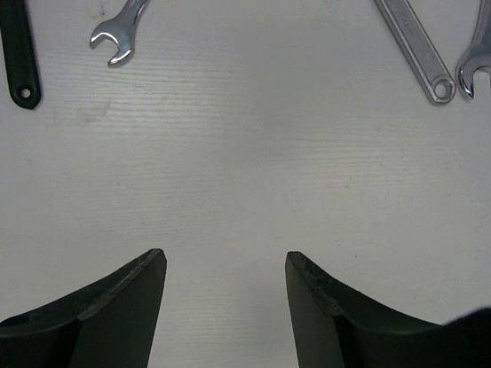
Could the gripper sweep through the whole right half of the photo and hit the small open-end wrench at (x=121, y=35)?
No
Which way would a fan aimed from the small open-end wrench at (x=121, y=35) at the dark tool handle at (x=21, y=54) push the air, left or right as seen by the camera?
Left
